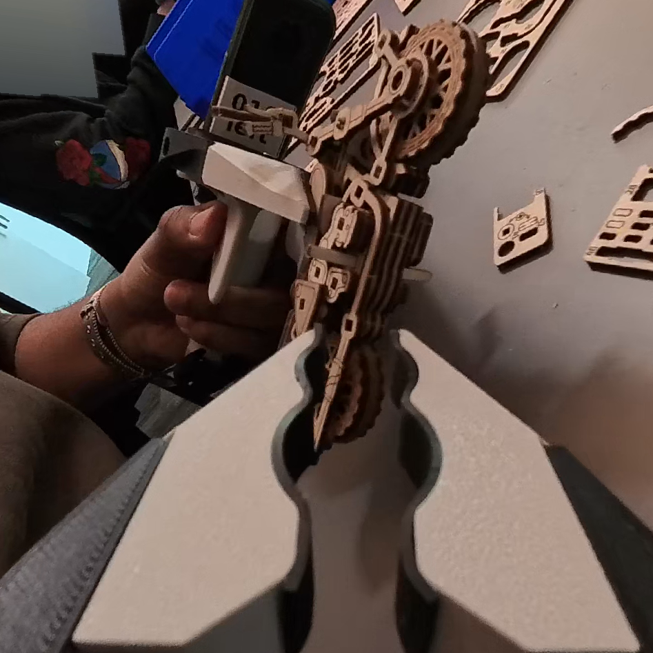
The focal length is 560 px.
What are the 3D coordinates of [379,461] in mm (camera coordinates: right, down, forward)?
(21, 52, 204)

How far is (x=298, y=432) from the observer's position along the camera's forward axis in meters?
0.10

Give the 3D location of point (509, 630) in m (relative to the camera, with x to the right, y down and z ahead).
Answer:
(0.022, 0.036, 0.061)

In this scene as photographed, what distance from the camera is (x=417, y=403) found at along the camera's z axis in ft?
0.34

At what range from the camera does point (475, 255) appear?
0.743 feet

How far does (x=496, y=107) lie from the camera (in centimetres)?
27.4

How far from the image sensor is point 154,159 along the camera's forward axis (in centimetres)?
114.1

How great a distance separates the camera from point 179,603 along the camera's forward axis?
0.07 metres

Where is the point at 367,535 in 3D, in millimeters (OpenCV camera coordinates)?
(16, 75, 189)

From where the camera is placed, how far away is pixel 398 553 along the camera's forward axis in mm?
174

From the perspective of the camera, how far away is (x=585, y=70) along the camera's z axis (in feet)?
0.78

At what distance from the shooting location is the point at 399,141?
0.15m
